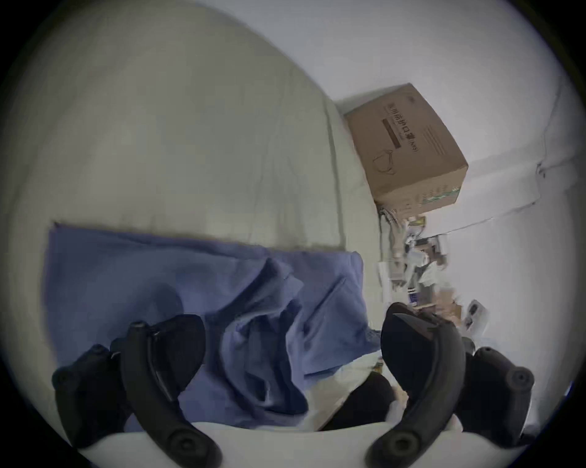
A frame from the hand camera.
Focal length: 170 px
Need the closer of the surface at [326, 186] and the surface at [373, 99] to the camera.
=> surface at [326, 186]
How far is the surface at [373, 99] from the surface at [347, 171], in inches? Number only.
=> 28.2
Which is nearer in depth, the surface at [338, 178] or the surface at [269, 137]?
=> surface at [269, 137]
